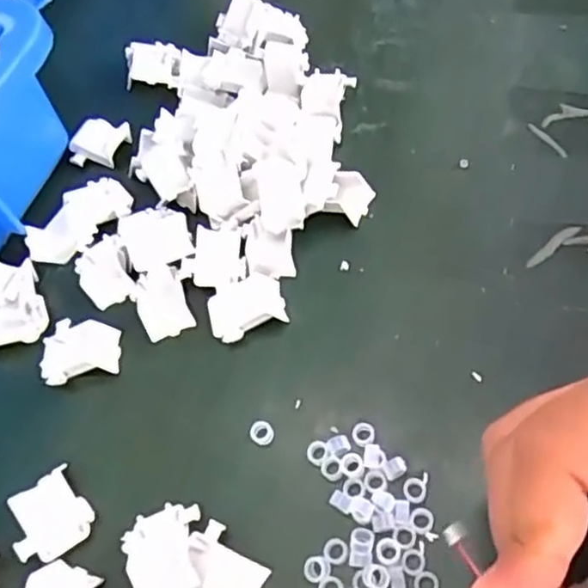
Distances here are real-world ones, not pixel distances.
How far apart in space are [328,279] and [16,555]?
168 mm

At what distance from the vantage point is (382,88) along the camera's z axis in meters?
0.368

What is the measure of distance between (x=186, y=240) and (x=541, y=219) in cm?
16.8

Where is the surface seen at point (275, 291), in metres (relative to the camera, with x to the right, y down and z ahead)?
(-0.008, -0.001, 0.314)

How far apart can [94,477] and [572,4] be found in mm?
351

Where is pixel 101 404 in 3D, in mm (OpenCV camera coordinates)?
(-84, 48, 309)

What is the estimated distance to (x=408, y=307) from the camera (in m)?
0.302

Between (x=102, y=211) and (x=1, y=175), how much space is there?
0.049 m

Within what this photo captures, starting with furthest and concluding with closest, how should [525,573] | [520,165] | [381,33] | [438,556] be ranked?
[381,33], [520,165], [438,556], [525,573]

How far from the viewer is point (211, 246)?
32.4 centimetres

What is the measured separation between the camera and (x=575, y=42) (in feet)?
1.171

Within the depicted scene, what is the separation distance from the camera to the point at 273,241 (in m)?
0.326

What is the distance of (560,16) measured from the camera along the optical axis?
0.370 meters

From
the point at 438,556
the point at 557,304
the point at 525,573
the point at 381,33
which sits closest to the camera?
the point at 525,573

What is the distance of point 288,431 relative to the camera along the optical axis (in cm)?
28.5

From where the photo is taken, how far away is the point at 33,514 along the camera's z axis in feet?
0.913

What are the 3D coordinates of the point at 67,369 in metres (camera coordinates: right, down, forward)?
(-0.099, 0.033, 0.309)

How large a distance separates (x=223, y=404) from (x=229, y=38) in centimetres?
21.1

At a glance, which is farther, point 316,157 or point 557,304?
point 316,157

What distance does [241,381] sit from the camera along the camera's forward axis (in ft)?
0.983

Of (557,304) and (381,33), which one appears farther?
(381,33)

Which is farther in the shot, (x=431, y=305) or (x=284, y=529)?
(x=431, y=305)

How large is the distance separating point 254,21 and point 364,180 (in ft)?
0.419
